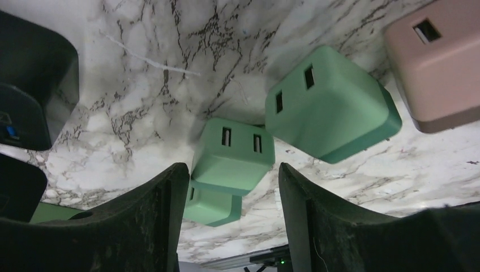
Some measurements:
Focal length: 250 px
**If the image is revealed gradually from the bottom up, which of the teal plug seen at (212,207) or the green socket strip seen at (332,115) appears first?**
The teal plug.

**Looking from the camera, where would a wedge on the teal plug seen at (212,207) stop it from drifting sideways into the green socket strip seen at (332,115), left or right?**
Right.

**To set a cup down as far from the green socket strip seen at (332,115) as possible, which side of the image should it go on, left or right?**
Left.

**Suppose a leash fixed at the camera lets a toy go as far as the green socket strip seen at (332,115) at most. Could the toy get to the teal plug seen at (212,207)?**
No.

